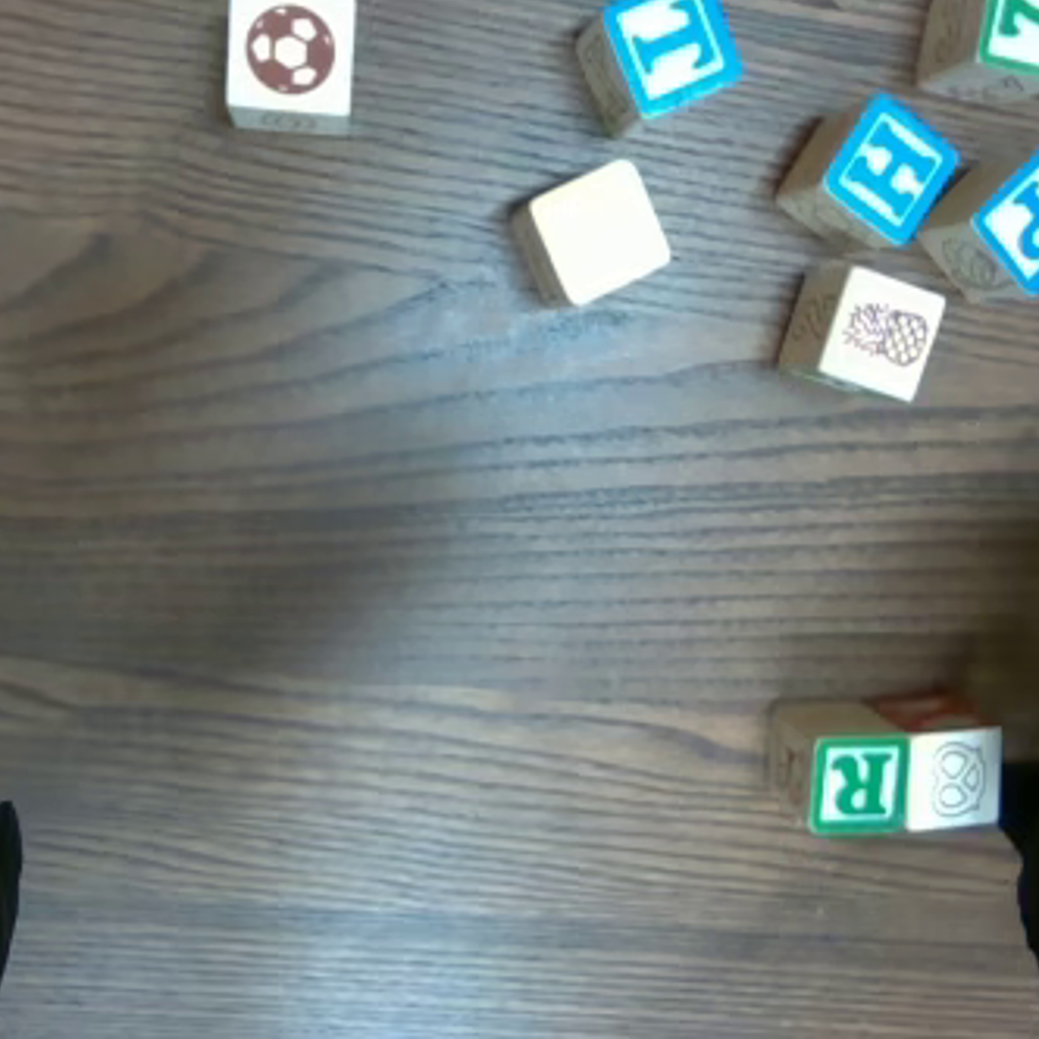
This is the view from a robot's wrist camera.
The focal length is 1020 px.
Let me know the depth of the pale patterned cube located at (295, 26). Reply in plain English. About 248 mm.
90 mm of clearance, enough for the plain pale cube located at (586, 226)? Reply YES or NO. YES
